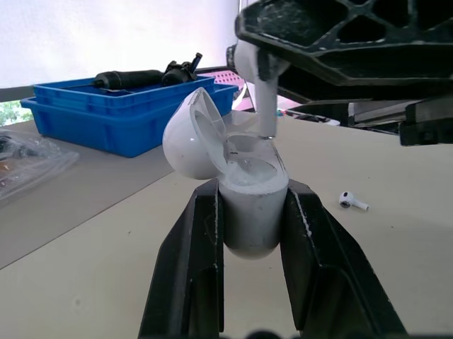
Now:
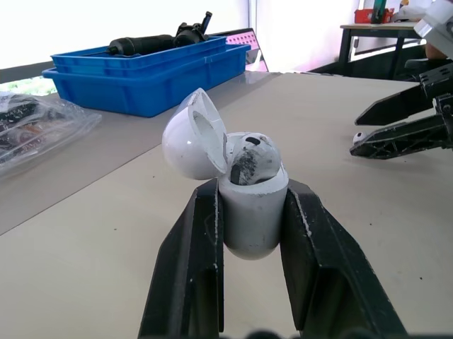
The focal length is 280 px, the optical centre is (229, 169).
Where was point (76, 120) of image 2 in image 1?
[50, 159]
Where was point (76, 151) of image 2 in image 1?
[47, 194]
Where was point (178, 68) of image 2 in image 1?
[165, 108]
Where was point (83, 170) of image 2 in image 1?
[52, 220]
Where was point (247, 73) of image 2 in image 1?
[233, 112]
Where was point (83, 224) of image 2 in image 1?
[41, 294]
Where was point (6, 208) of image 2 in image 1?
out of view
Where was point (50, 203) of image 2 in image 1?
[6, 263]
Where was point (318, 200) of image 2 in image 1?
on the gripper
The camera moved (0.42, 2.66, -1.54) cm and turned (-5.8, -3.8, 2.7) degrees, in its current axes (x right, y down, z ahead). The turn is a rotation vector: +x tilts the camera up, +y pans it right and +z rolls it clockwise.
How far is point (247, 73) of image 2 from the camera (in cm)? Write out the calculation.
Same point in image 1: (233, 112)
Lens distortion: small
Corrected for the turn = (233, 112) rotated by (5.8, 3.8, -2.7) degrees = (249, 81)
Shift in y = 81 - 73 = 8 px, too small to triangulate
Depth ≈ 66.0 cm
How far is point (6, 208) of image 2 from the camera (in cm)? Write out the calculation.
Same point in image 1: out of view, so can't triangulate
Depth ≈ 22.8 cm
